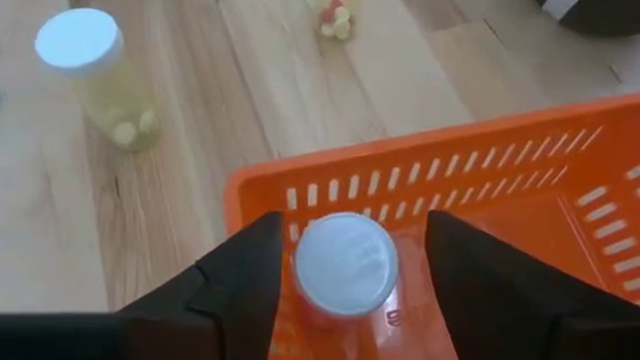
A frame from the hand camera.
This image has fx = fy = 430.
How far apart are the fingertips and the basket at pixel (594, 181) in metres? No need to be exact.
Approx. 0.12 meters
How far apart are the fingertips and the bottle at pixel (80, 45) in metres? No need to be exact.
Approx. 0.11 meters
